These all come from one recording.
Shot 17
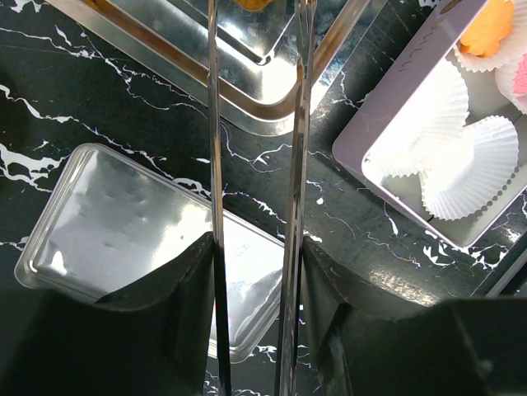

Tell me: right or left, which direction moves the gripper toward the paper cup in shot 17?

right

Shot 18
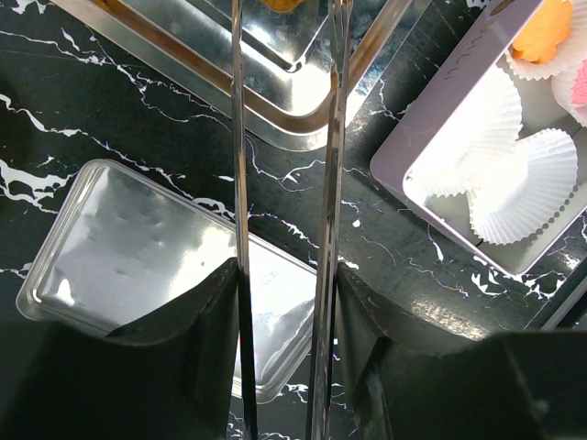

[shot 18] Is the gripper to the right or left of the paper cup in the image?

left

